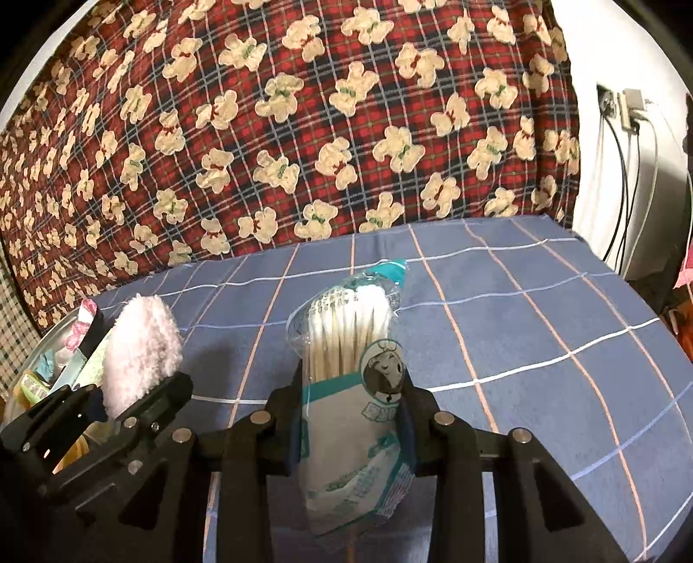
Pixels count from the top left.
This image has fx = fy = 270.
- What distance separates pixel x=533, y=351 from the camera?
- It's roughly 7 inches from the lens.
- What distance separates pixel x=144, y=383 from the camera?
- It's roughly 4 inches from the lens.
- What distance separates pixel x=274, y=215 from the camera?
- It's roughly 16 inches from the lens.
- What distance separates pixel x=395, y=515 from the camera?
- It's roughly 4 inches from the lens.
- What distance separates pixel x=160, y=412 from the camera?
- It's roughly 4 inches from the lens.
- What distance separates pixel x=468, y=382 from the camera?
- It's roughly 6 inches from the lens.
